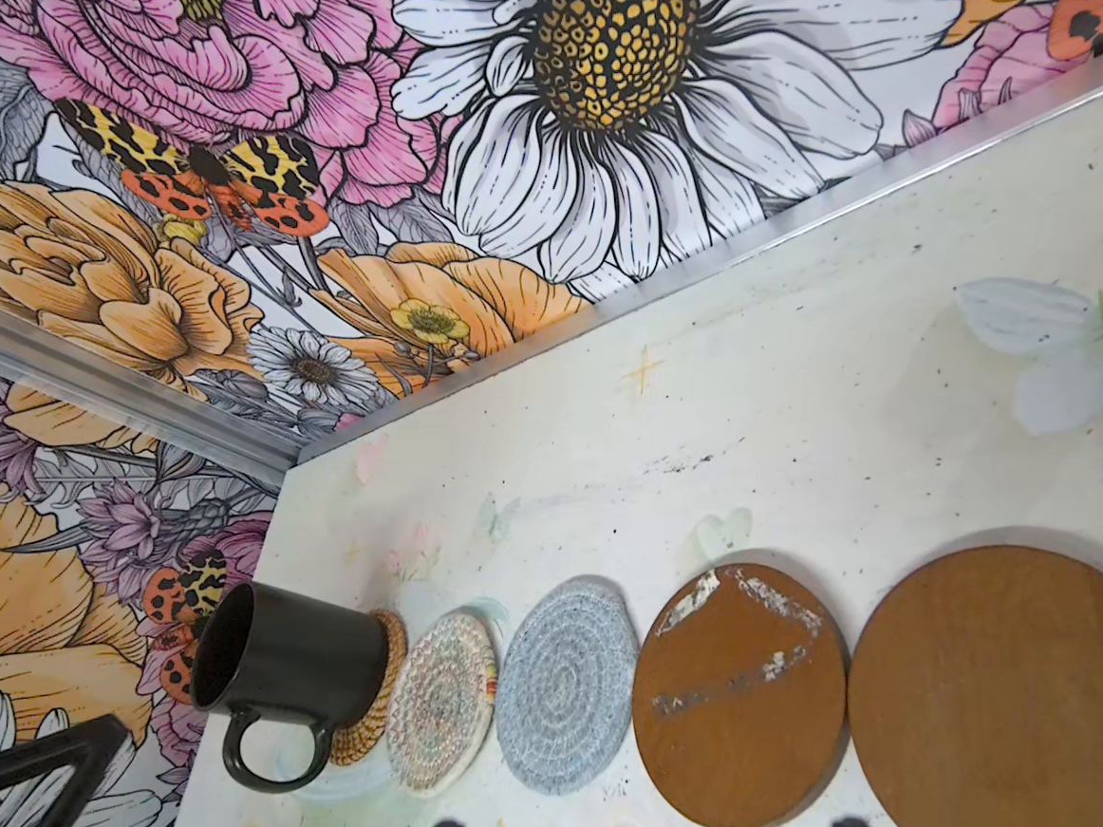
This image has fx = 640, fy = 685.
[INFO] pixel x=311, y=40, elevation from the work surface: 8.7 inches.
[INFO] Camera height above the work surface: 10.7 inches.
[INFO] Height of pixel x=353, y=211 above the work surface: 5.7 inches.
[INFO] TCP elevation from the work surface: 7.3 inches.
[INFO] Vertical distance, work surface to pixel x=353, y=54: 8.0 inches.
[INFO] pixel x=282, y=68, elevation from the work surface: 8.7 inches.
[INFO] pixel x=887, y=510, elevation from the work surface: 0.0 inches.
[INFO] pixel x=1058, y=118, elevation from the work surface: 0.0 inches.
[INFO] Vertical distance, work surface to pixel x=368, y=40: 8.0 inches.
